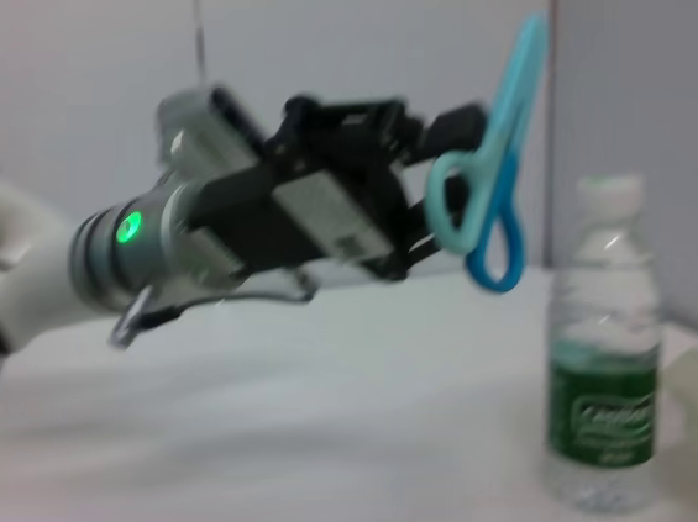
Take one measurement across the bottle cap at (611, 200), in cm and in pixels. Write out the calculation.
Physical size ≈ 2.3 cm
Opposite edges: (610, 177), (613, 221)
Size in the image = sqrt((613 - 610)^2 + (221 - 177)^2) = 44 px
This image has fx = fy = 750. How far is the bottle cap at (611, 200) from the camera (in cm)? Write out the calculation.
Depth = focal length * physical size / size in the image = 750 * 2.3 / 44 = 39.2 cm
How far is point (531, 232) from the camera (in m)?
0.913
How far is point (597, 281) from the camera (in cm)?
39.3
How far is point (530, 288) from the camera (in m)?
0.821
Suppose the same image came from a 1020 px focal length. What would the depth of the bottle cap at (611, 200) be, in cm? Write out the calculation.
Depth = focal length * physical size / size in the image = 1020 * 2.3 / 44 = 53.3 cm
